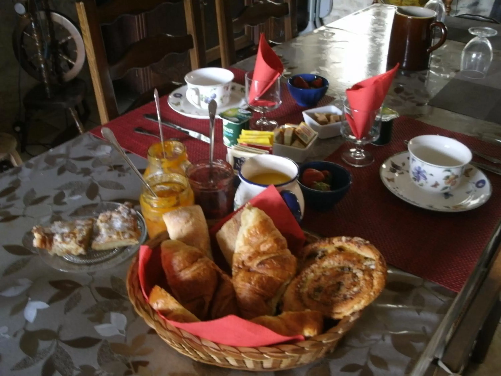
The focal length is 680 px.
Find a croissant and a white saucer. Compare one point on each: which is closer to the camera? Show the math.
Croissant: pixel (260, 264), depth ≈ 69.2 cm
White saucer: pixel (435, 201), depth ≈ 89.4 cm
Compare the depths: 69.2 < 89.4
Closer: croissant
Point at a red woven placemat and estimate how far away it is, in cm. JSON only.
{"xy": [189, 123], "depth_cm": 109.6}
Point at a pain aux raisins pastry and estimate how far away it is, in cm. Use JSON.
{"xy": [337, 277], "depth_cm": 70.4}
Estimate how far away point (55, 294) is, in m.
0.755
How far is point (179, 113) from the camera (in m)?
1.123
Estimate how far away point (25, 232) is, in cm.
84.0
